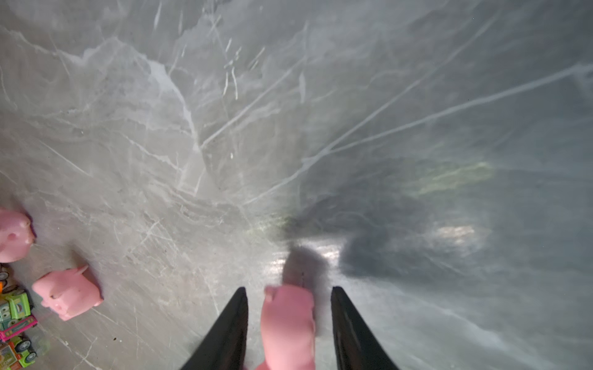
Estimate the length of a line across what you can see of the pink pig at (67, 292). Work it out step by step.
Physical size ≈ 4.0 cm
Endpoints: (57, 271), (77, 314)
Size in the image = sqrt((77 - 57)^2 + (314 - 271)^2) = 47 px
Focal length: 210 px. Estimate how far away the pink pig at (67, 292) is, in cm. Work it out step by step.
Depth = focal length * physical size / size in the image = 210 * 4.0 / 47 = 17.9 cm
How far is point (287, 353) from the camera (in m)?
0.094
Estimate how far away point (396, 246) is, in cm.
9.4
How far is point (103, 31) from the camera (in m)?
0.122
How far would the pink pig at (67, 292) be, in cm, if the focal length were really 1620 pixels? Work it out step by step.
Depth = focal length * physical size / size in the image = 1620 * 4.0 / 47 = 137.9 cm
